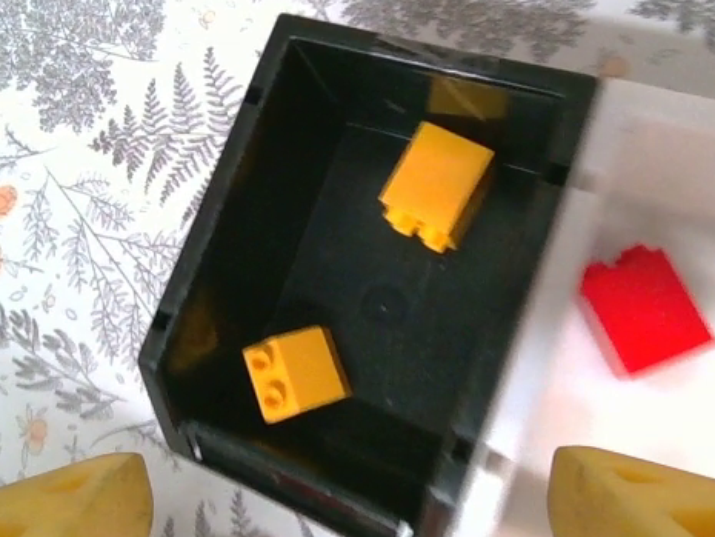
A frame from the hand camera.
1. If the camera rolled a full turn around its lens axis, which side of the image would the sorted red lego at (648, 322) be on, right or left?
Right.
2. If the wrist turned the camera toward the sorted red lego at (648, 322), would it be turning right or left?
Right.
